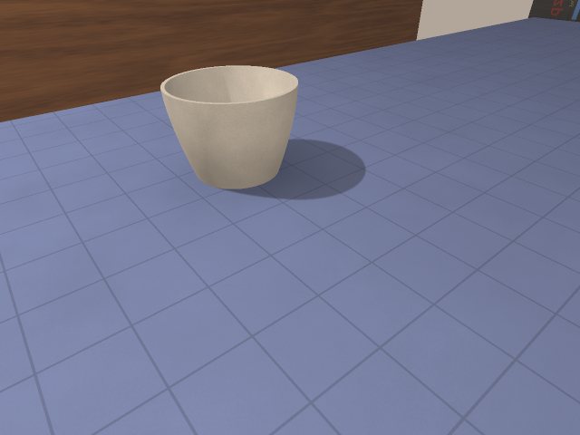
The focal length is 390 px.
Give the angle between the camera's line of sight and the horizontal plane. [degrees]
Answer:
34 deg
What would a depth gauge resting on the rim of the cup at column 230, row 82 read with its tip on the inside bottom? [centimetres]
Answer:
5.3 cm
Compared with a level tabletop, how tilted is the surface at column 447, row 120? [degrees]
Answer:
0 deg
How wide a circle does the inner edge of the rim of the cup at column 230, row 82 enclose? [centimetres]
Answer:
7.7 cm
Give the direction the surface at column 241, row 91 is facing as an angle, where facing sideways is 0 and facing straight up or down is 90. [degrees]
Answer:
9 deg
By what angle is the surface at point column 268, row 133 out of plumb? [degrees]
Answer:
11 deg
